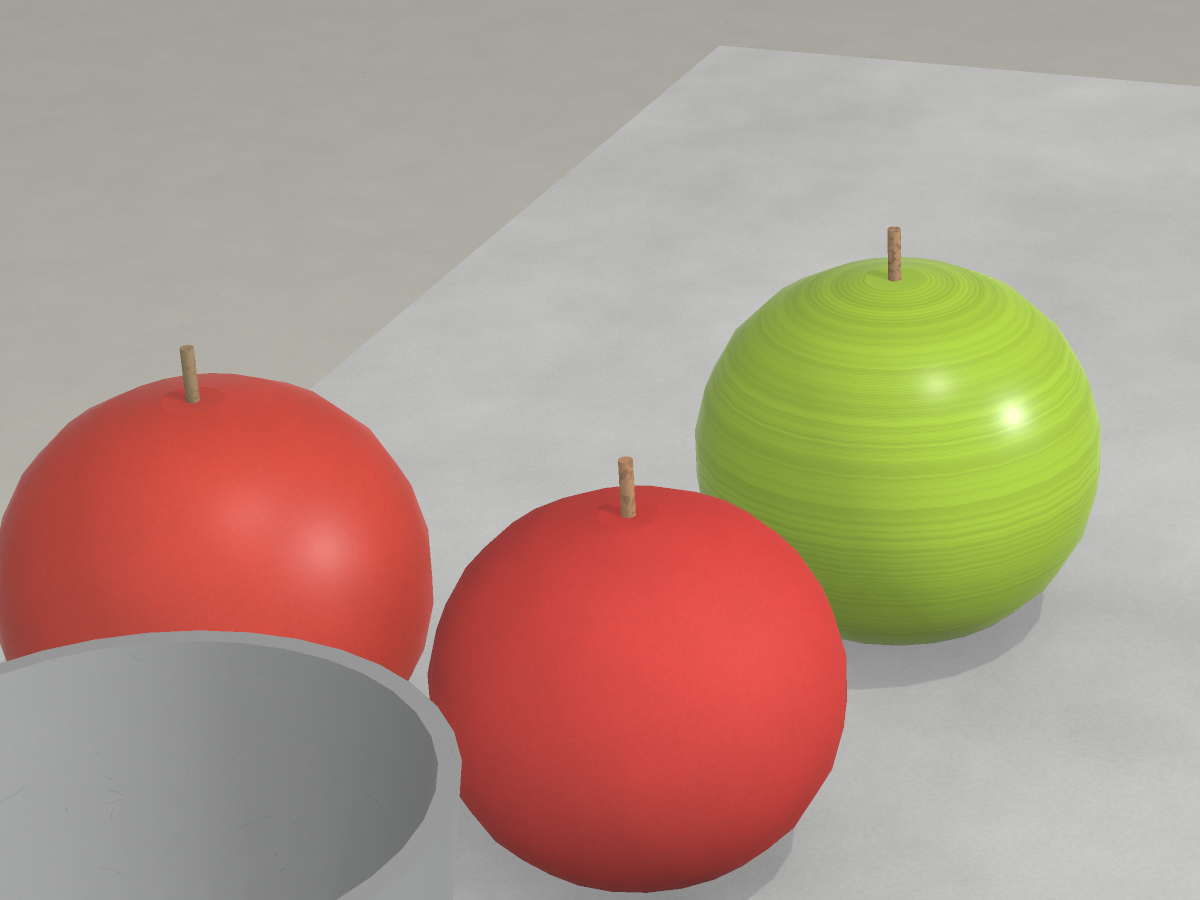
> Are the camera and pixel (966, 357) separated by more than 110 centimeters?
Nope.
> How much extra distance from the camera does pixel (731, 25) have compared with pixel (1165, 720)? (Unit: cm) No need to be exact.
322 centimeters.
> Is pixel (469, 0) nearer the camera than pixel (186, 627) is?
Nope.
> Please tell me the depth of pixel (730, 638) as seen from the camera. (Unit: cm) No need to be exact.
50 centimeters.
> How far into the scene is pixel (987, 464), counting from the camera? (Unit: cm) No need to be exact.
57 centimeters.
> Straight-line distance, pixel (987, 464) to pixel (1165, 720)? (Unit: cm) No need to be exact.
6 centimeters.
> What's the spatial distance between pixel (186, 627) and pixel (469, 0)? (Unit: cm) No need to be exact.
347 centimeters.
